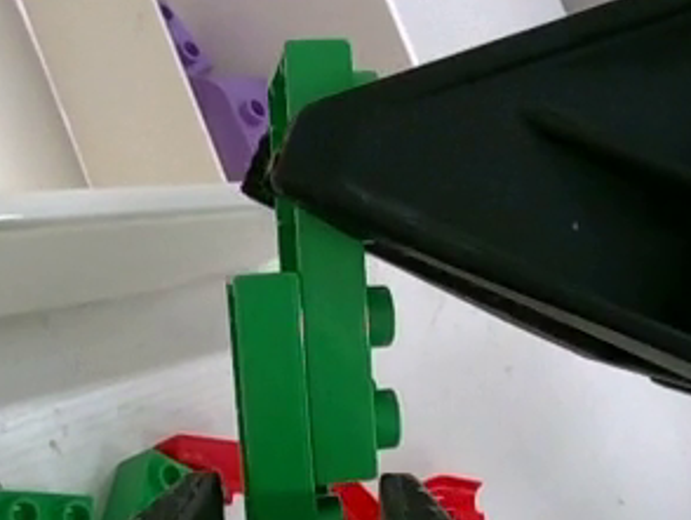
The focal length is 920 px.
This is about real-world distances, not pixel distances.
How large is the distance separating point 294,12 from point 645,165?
0.26 meters

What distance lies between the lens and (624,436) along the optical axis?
53.8 centimetres

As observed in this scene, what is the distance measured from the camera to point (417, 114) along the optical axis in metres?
0.13

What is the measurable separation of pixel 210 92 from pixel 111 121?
44mm

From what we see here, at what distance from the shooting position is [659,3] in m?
0.13

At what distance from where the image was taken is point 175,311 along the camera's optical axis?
0.34m

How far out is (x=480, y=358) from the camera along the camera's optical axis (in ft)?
1.52

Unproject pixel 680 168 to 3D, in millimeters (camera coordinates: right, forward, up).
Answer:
(47, 131, 12)

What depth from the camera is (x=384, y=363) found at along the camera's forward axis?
16.14 inches

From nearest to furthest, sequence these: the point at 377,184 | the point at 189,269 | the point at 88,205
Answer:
1. the point at 377,184
2. the point at 88,205
3. the point at 189,269

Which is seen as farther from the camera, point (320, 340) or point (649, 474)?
point (649, 474)

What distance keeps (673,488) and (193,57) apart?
394 mm

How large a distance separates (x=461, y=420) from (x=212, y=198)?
0.23 metres

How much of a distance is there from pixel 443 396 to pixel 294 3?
0.18m

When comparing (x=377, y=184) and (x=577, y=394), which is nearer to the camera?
(x=377, y=184)

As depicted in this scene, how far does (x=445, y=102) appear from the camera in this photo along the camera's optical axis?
13.1cm

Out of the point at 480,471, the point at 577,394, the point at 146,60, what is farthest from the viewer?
the point at 577,394

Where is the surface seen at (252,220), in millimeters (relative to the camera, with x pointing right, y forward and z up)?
(-28, 280, 11)

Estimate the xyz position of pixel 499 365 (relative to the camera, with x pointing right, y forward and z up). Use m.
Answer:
(0.080, 0.474, -0.055)

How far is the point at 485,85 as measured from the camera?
132mm

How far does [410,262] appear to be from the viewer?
0.560ft

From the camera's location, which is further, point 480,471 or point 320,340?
point 480,471

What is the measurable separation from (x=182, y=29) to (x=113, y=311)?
11.7 centimetres
